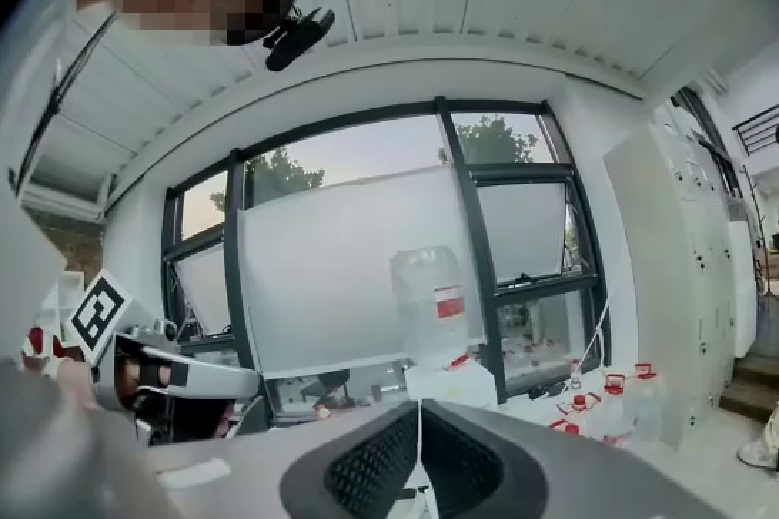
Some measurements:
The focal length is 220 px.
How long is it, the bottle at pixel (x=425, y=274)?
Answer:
roughly 421 mm
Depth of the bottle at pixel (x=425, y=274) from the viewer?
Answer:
roughly 721 mm
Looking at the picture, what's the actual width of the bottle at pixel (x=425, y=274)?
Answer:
roughly 226 mm
